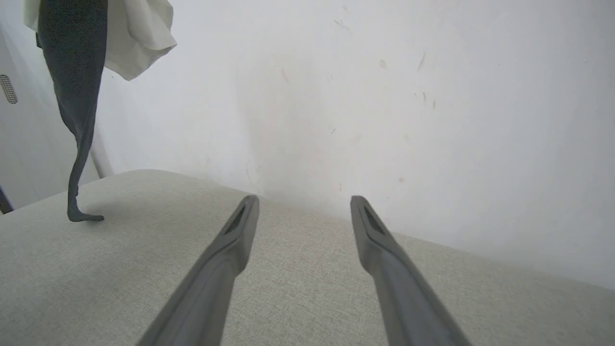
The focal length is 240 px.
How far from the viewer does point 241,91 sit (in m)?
0.568

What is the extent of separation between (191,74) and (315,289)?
0.608 meters

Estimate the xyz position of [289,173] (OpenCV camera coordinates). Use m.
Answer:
(-0.042, 0.004, 0.599)

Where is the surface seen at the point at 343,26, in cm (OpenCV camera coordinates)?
(6.9, -26.2, 42.2)

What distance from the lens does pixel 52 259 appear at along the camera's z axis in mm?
276

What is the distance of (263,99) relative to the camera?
551 mm

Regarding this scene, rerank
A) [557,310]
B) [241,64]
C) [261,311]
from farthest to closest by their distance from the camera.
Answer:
[241,64] > [557,310] > [261,311]

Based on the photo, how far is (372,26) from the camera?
40.4cm

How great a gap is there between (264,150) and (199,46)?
0.296 m

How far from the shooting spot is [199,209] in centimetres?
40.2

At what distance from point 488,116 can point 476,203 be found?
163 millimetres

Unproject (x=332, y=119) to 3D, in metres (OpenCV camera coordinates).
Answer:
(0.056, -0.110, 0.498)

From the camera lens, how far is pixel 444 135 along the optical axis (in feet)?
1.376

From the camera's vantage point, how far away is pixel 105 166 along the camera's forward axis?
100.0 centimetres

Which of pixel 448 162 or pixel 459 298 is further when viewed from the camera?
pixel 448 162

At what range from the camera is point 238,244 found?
81 mm

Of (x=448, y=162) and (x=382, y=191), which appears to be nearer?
(x=448, y=162)

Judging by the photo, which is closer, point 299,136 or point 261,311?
point 261,311

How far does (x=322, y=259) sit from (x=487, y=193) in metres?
0.341

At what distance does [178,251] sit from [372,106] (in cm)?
39.8

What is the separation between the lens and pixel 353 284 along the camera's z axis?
0.266 m

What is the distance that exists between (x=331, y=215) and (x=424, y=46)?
397mm

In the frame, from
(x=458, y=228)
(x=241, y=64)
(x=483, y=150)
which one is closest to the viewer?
(x=483, y=150)
